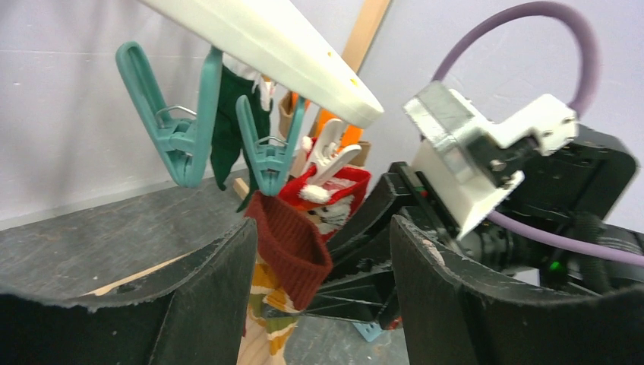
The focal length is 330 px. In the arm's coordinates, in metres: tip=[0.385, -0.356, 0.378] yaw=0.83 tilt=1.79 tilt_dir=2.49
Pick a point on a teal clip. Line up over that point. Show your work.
Teal clip: pixel (269, 156)
Where the gripper would land: below the picture
Error right in the picture: about -0.031 m
Error up in the picture: about 0.050 m
Picture right, in the arm's axes = (cos(yaw), sin(yaw)) = (cos(0.83), sin(0.83)) = (0.675, 0.738)
Picture up, in the arm's axes = (-sin(yaw), cos(yaw)) = (-0.738, 0.675)
Move = error right * picture right + error up * picture up = -0.031 * (0.675, 0.738) + 0.050 * (-0.738, 0.675) = (-0.058, 0.011) m
Goal = tip + move = (0.385, -0.356) + (-0.058, 0.011) = (0.327, -0.345) m
Length of the move = sqrt((-0.058)^2 + 0.011^2) = 0.059 m
Lined up before the move (within 0.02 m)? 0.059 >= 0.02, so no
